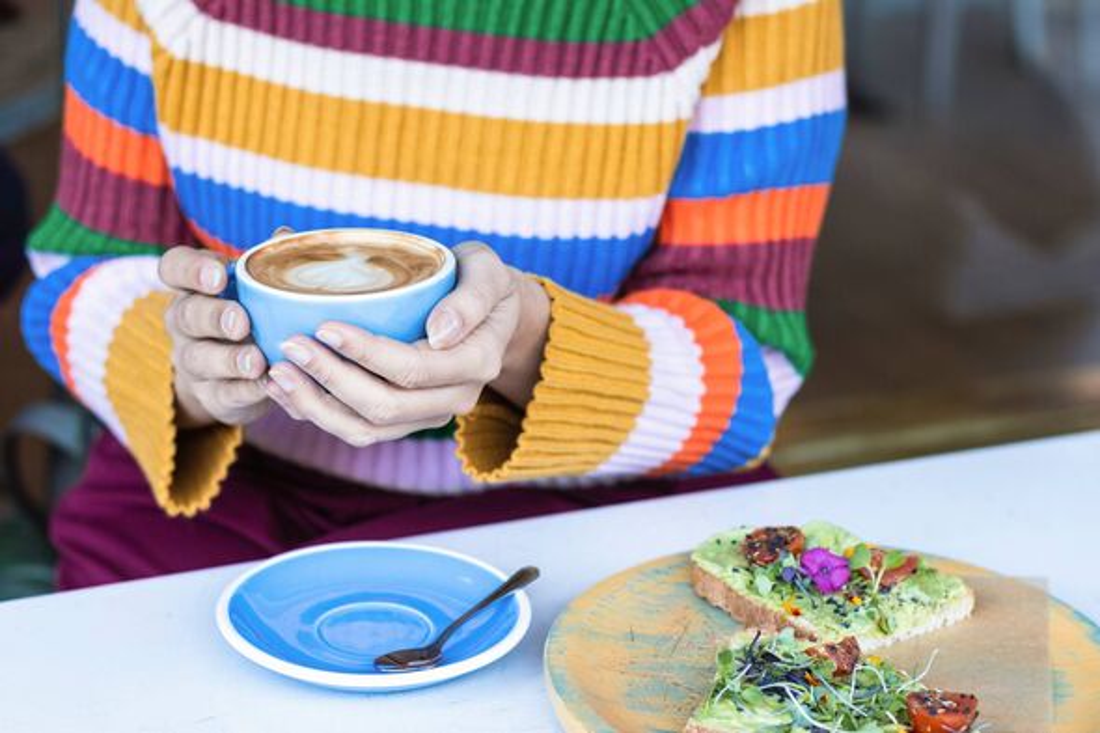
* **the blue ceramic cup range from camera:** 1.20 metres
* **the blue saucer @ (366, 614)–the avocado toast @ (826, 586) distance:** 0.22 metres
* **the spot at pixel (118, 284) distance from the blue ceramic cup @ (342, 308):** 0.40 metres
